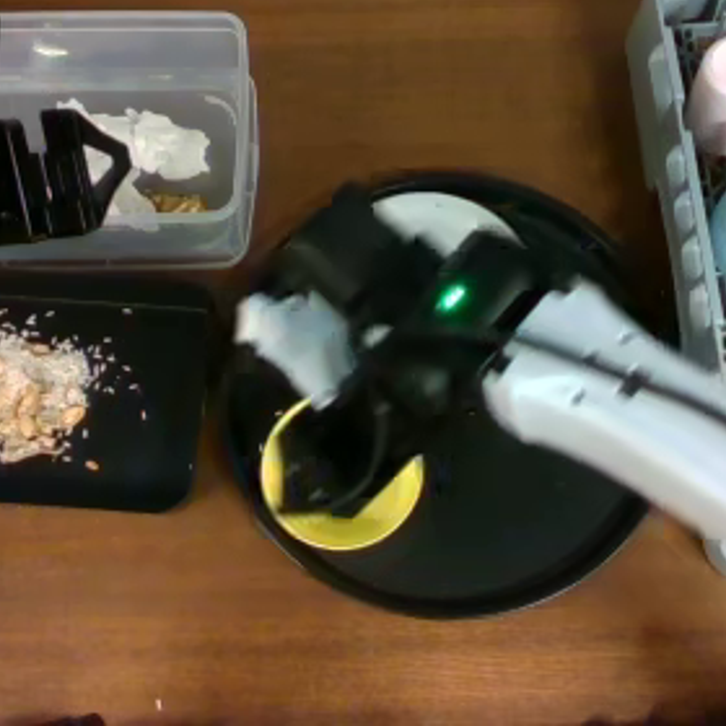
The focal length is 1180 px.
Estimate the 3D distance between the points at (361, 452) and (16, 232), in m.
0.222
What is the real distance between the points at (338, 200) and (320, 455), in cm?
14.7
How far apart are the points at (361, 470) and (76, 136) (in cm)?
23.8
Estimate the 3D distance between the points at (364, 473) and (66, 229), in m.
0.209
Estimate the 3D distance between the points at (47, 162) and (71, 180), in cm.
1.6
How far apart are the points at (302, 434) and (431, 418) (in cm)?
7.3
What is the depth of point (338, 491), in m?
0.655
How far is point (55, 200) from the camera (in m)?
0.624
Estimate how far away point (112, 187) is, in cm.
66.8
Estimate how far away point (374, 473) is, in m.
0.664
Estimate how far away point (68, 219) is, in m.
0.624
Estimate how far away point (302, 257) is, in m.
0.620
